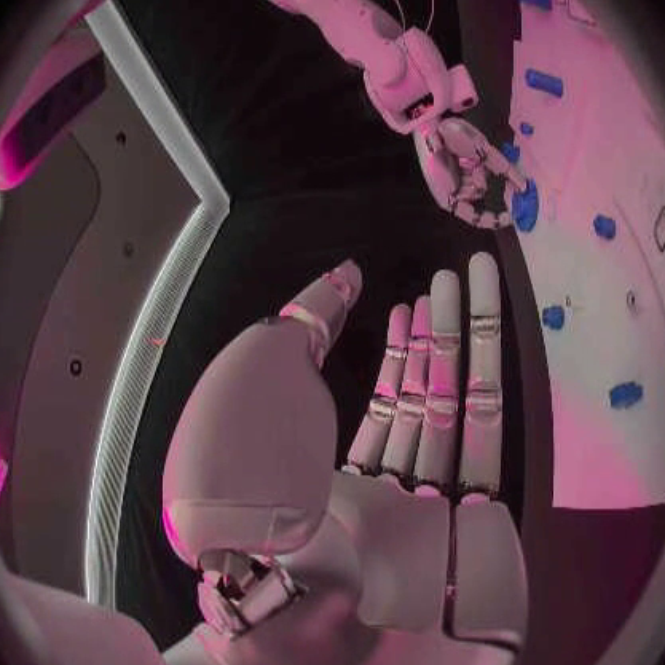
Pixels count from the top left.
[request] I need to know which is nearer the camera, the surface at x=206, y=200 or the surface at x=150, y=413. Answer in JSON.
[reply] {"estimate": "surface at x=150, y=413"}
[request] Which is farther out, the surface at x=153, y=206 or the surface at x=212, y=224? Answer in JSON.
[reply] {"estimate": "surface at x=212, y=224"}
[request] distance from camera to the surface at x=145, y=335 in inches? Round it. Answer in JSON.
[reply] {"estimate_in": 40}
[request] What's the range from the camera to the surface at x=145, y=372 in inches? Round it. Answer in JSON.
[reply] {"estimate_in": 41}
[request] Find the depth of the surface at x=184, y=329. (Unit: inches) Round it. Answer in JSON.
[reply] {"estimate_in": 44}
[request] Taking depth into account, what's the distance between the surface at x=145, y=335 and the surface at x=145, y=372 in inches? Round it. Answer in JSON.
[reply] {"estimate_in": 7}
